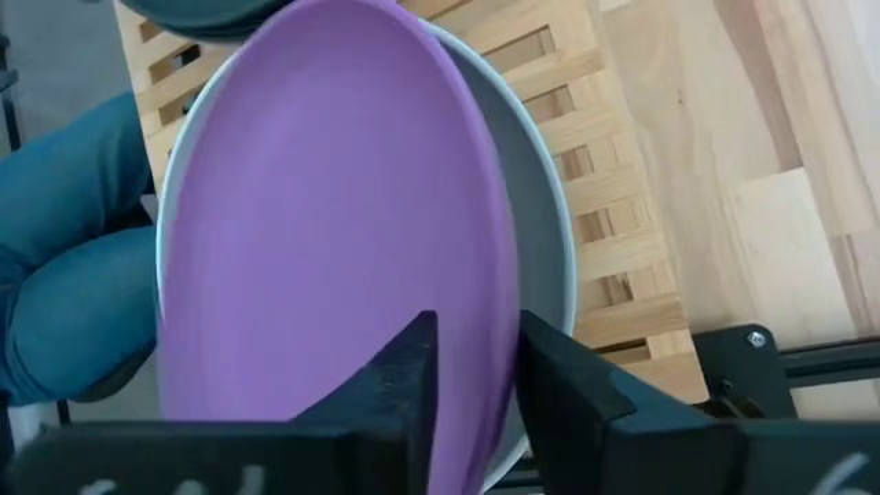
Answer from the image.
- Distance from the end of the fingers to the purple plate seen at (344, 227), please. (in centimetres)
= 7.3
